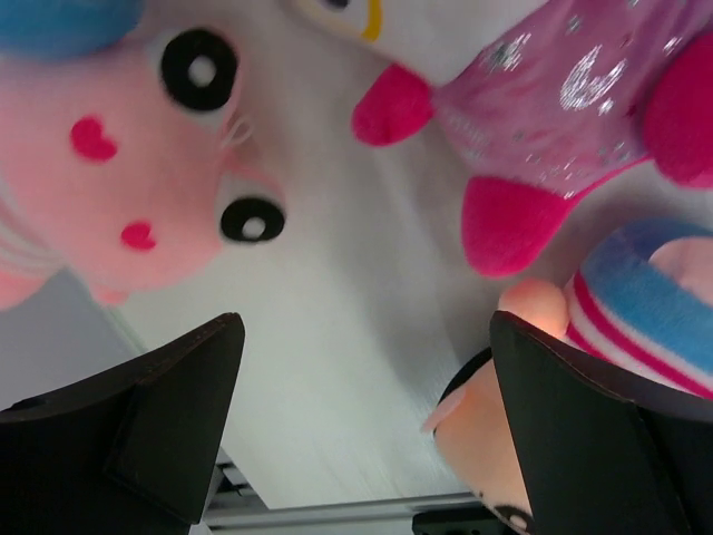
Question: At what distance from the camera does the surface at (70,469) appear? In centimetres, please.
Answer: 6.5 cm

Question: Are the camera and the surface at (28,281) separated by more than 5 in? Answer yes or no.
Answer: yes

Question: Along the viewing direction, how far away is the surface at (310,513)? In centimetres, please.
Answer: 37.2 cm

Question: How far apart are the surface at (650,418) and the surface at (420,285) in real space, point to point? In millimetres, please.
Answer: 176 mm

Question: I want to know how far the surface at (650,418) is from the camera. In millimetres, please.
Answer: 65 mm

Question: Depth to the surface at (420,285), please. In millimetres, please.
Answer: 240 mm

